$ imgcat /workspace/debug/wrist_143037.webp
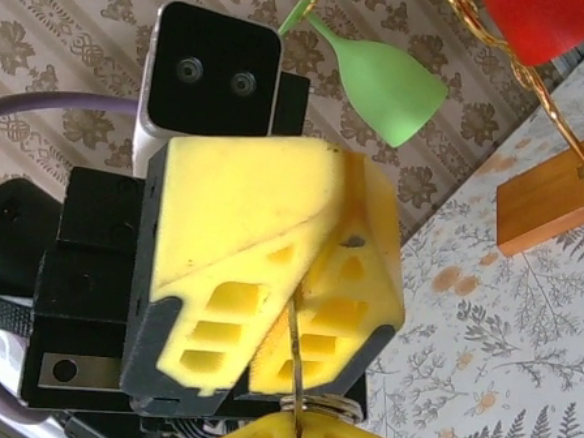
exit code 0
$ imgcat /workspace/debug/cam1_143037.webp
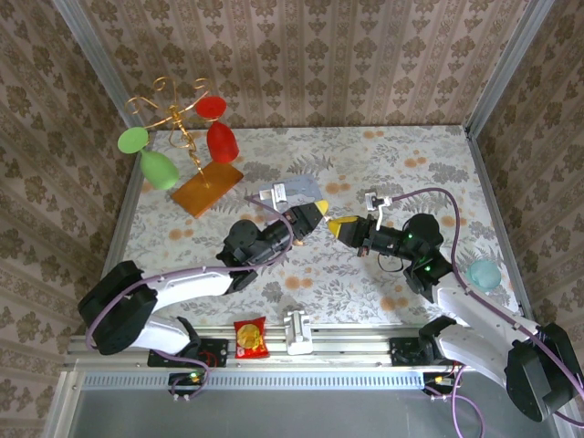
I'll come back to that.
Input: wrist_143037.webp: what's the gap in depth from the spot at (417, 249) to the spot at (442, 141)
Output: The spot at (442, 141) sits 117 millimetres further back.
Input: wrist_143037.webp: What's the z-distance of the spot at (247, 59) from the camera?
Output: Maybe 174 millimetres.
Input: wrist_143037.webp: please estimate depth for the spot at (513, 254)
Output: It's about 533 millimetres away.
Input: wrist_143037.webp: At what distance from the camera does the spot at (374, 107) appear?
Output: The camera is 525 millimetres from the spot at (374, 107).
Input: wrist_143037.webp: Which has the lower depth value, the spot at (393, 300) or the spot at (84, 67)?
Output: The spot at (393, 300), it seems.
